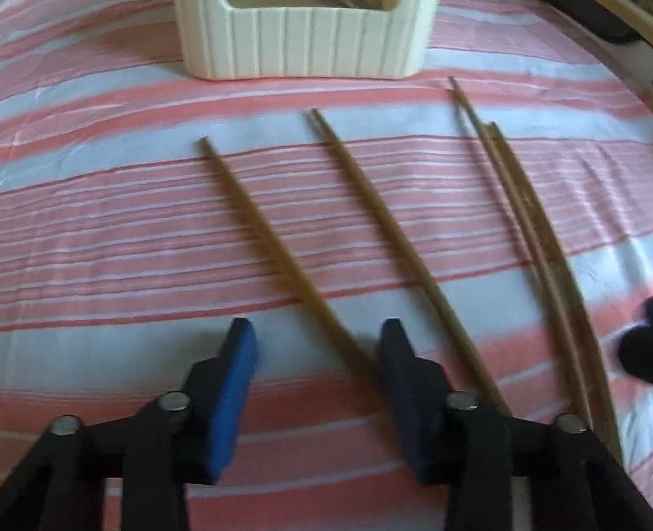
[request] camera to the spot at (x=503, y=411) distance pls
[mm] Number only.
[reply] 117
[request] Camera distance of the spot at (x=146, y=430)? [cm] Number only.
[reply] 6.8
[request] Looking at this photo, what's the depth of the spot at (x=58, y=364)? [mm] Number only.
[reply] 113
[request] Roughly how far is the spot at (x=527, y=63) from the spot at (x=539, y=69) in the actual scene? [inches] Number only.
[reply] 0.5
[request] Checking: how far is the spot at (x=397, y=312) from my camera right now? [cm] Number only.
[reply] 13.6
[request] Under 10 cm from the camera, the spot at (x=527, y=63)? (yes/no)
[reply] No
